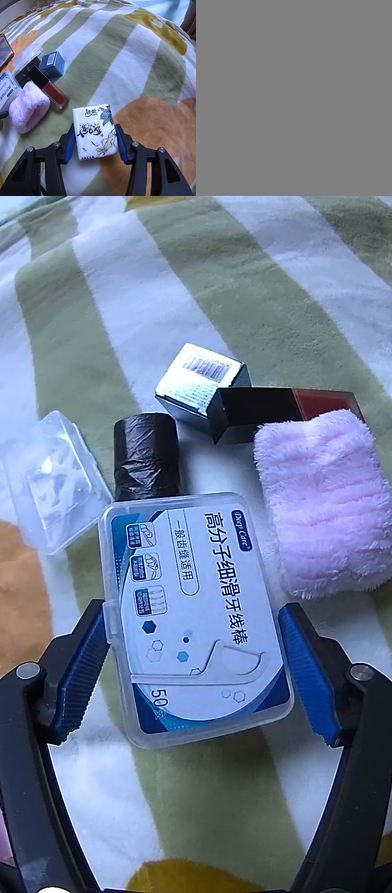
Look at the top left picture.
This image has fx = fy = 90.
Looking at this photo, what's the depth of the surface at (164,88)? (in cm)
Depth: 12.7 centimetres.
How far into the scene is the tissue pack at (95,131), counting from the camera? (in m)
Estimated at 0.097 metres.
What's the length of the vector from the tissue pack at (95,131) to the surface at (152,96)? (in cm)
Close to 10.2 centimetres.
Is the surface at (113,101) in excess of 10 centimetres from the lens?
yes
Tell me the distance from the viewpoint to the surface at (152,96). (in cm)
About 12.9 centimetres from the camera.
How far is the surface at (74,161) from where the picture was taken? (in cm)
About 10.1 centimetres from the camera.
